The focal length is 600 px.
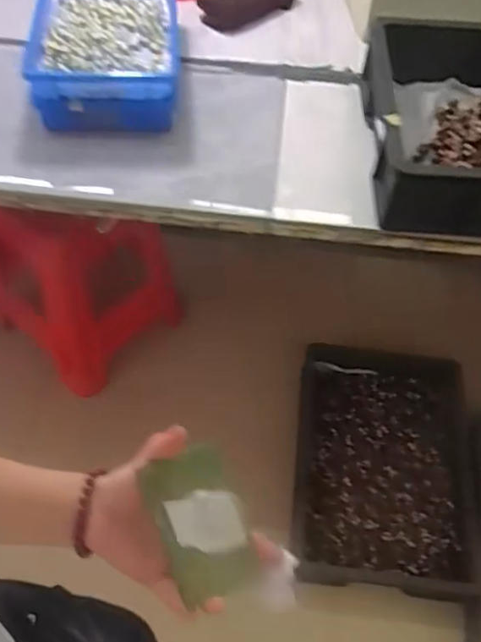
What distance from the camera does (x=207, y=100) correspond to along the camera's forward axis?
1.12 m

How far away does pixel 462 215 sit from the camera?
90.7 centimetres

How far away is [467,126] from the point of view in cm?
105.3

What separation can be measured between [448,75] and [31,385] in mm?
1279

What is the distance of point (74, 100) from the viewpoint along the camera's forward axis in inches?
37.81

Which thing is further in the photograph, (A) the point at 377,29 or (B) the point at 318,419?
(B) the point at 318,419

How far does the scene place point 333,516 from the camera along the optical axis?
54.61 inches

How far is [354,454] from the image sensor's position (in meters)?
1.46

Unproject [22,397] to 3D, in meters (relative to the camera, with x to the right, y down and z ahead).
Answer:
(-0.614, 0.217, 1.685)

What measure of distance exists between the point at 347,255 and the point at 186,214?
940 mm

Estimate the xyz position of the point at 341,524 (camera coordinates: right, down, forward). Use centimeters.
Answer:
(23.5, 47.0, 137.9)

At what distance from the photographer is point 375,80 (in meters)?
1.18

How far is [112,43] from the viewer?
3.352ft

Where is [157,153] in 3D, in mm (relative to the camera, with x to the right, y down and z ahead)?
(-134, -269, 991)

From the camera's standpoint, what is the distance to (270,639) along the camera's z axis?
1371 millimetres

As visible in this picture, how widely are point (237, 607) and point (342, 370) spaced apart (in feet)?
2.16

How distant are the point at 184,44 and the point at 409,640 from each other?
137.3 centimetres

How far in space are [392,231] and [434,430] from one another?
0.81 meters

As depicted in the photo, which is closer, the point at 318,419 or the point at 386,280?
the point at 318,419

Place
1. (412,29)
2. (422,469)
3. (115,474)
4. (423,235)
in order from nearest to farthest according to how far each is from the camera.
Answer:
(115,474) → (423,235) → (412,29) → (422,469)

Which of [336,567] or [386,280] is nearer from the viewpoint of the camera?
[336,567]

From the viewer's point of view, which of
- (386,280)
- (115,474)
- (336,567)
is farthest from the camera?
(386,280)

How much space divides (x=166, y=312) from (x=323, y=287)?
0.46m
